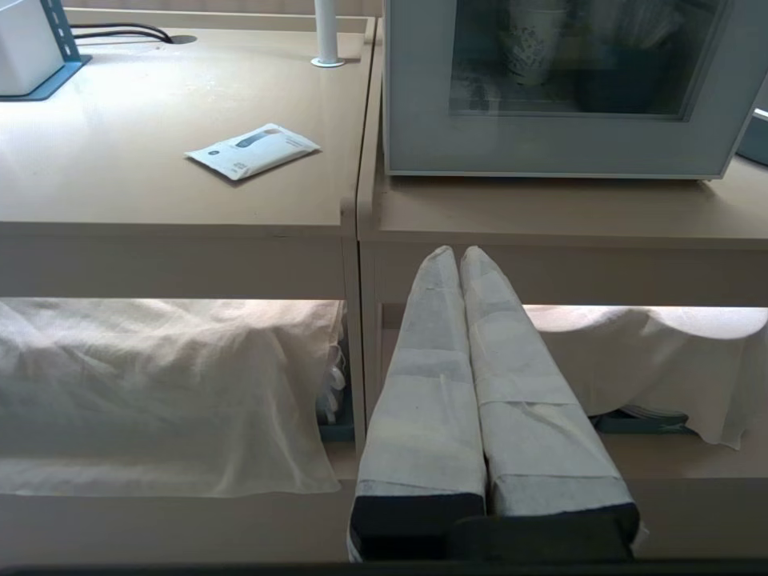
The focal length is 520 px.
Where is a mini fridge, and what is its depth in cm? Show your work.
Position in the image: (557, 148)
Edges: (385, 90), (758, 90)
Apparent size = 758 - 385 = 373 px
Real size ≈ 37.3 cm
Depth = focal length · real size / apparent size = 520 · 37.3 / 373 = 52.0 cm
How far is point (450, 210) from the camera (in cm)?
54.3
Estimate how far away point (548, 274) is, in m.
0.558
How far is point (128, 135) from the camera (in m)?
0.644
